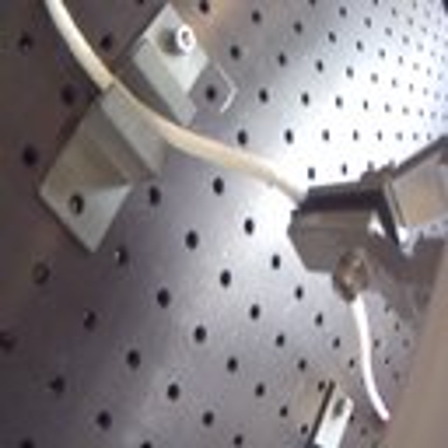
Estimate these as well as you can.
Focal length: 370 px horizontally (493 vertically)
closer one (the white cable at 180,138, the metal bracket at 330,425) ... the white cable
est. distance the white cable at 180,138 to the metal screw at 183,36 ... 1.8 inches
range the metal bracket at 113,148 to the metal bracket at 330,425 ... 7.7 inches
